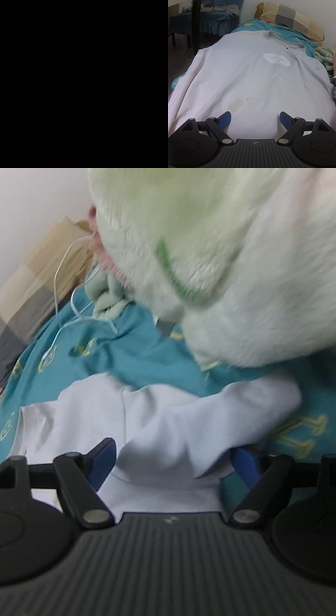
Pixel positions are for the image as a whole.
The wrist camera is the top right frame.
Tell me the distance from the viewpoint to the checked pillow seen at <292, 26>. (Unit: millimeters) about 708 mm
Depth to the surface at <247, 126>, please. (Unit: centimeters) about 15.2 cm
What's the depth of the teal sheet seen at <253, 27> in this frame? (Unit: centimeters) about 54.1 cm
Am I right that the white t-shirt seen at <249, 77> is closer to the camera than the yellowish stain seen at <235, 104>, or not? no
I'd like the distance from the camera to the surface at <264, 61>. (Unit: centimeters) about 28.5 cm
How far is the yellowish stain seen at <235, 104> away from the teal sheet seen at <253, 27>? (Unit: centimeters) about 54.5 cm
